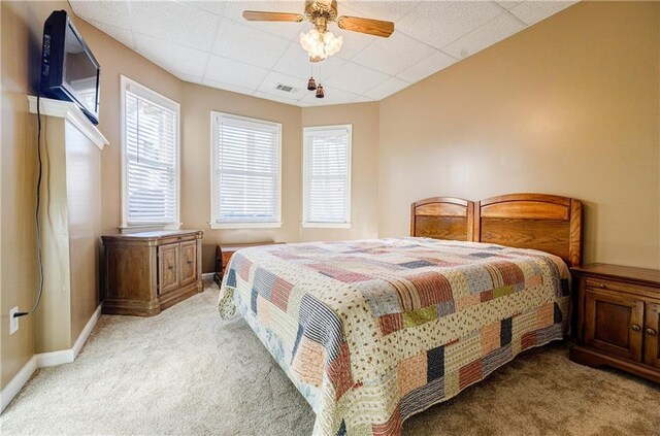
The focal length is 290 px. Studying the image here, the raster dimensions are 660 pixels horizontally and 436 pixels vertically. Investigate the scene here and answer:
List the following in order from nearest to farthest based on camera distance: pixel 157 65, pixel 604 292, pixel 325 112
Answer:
pixel 604 292 < pixel 157 65 < pixel 325 112

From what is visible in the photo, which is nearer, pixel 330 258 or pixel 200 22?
pixel 330 258

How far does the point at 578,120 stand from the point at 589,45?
0.57 m

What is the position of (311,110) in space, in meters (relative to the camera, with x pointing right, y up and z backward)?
(-0.30, 1.80, -4.81)

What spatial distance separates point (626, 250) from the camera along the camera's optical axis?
211cm

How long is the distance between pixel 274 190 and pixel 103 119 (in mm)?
2353

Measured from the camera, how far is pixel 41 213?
1.86 meters

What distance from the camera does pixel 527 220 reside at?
2.64 metres

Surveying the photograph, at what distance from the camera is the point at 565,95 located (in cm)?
244

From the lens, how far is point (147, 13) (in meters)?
2.56

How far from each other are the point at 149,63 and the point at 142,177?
1361 mm

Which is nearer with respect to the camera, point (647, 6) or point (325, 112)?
point (647, 6)

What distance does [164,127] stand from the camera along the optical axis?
3.69 m

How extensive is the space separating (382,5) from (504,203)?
2.13m

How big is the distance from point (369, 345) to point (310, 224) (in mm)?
3794

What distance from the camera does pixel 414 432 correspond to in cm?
133

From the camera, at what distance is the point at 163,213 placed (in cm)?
367

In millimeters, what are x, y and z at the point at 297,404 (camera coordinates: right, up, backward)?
(-172, -990, -1518)

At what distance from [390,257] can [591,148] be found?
1.87m

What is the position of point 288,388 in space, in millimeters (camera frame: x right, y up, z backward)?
(-242, -987, -1660)

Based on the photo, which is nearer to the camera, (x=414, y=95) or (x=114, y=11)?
(x=114, y=11)

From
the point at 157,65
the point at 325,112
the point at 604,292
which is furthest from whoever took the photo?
the point at 325,112

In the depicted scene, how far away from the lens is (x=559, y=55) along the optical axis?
2.47m
